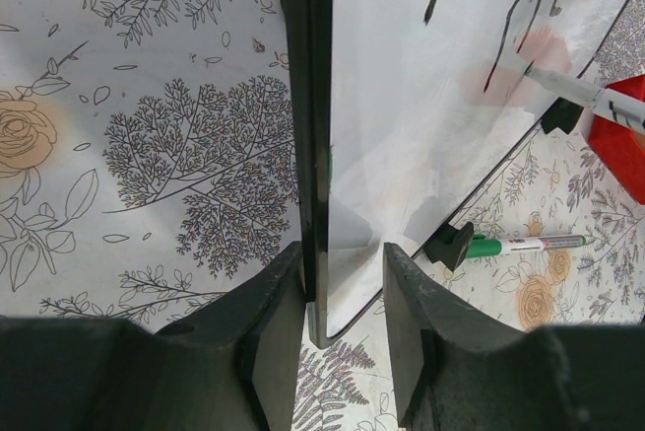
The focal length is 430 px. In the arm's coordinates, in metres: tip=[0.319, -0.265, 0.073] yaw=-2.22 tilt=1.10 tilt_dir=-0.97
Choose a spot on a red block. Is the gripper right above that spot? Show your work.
Red block: pixel (625, 149)
Where the gripper would land: (344, 252)
Gap right in the picture ≈ 0.283 m
Gap up in the picture ≈ 0.085 m
Picture right, in the arm's axes = (cos(yaw), sin(yaw)) = (cos(-2.22), sin(-2.22)) = (-0.605, -0.797)
Picture up, in the arm's axes = (-sin(yaw), cos(yaw)) = (0.797, -0.605)
Move = gap right × picture right + gap up × picture up = 0.283 × (-0.605, -0.797) + 0.085 × (0.797, -0.605) = (-0.103, -0.277) m
New position = tip + move = (0.319, -0.265) + (-0.103, -0.277) = (0.216, -0.542) m
Distance to move = √((-0.103)² + (-0.277)²) = 0.296 m
Lined up (within 0.02 m)? 0.296 ≥ 0.02, so no
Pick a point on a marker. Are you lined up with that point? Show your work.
Marker: pixel (485, 248)
Where the gripper would land: (344, 252)
Gap right in the picture ≈ 0.132 m
Gap up in the picture ≈ 0.005 m
Picture right, in the arm's axes = (cos(yaw), sin(yaw)) = (cos(-2.22), sin(-2.22)) = (-0.605, -0.797)
Picture up, in the arm's axes = (-sin(yaw), cos(yaw)) = (0.797, -0.605)
Move = gap right × picture right + gap up × picture up = 0.132 × (-0.605, -0.797) + 0.005 × (0.797, -0.605) = (-0.076, -0.108) m
New position = tip + move = (0.319, -0.265) + (-0.076, -0.108) = (0.243, -0.373) m
Distance to move = √((-0.076)² + (-0.108)²) = 0.132 m
Lined up (within 0.02 m)? 0.132 ≥ 0.02, so no
